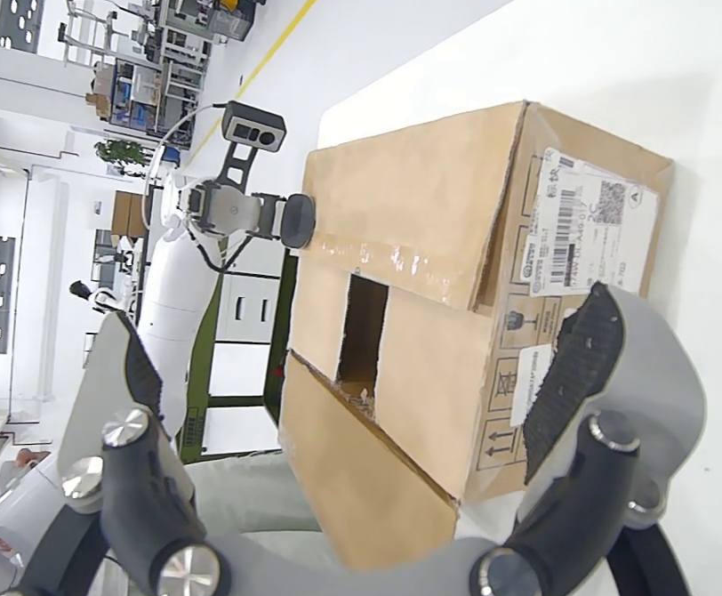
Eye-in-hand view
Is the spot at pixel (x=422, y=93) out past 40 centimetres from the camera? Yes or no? yes
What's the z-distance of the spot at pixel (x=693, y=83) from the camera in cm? 28.2
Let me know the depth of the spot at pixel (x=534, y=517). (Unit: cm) 6.8
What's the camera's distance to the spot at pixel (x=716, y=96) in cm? 26.9
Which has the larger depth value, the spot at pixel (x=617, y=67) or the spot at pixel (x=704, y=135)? spot at pixel (x=617, y=67)
